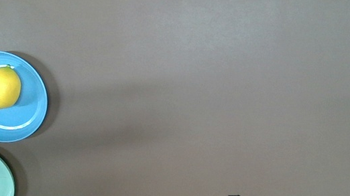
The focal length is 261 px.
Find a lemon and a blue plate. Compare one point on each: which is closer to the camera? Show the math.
Lemon: pixel (2, 87), depth ~ 50.8 cm
Blue plate: pixel (28, 119), depth ~ 57.5 cm
Depths: 50.8 < 57.5
Closer: lemon
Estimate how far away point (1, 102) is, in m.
0.518
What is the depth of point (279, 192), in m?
0.622
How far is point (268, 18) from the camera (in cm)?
54.4
